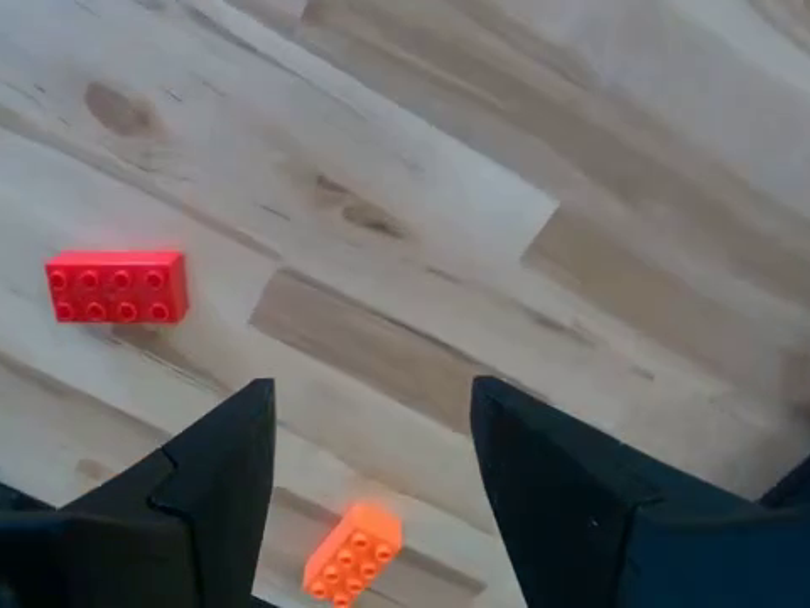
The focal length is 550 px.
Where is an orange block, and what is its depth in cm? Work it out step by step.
Pixel: (356, 551)
Endpoints: (329, 536), (376, 574)
Size in the image = √((376 − 329)² + (574 − 536)²) = 60 px
Real size ≈ 3.5 cm
Depth = focal length × real size ÷ size in the image = 550 × 3.5 ÷ 60 = 32.1 cm
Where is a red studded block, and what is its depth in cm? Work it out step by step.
Pixel: (112, 286)
Endpoints: (49, 287), (184, 287)
Size in the image = 184 − 49 = 135 px
Real size ≈ 6.6 cm
Depth = focal length × real size ÷ size in the image = 550 × 6.6 ÷ 135 = 26.9 cm
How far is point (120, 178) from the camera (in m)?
0.269
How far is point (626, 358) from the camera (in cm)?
28.7
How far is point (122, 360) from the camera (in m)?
0.308
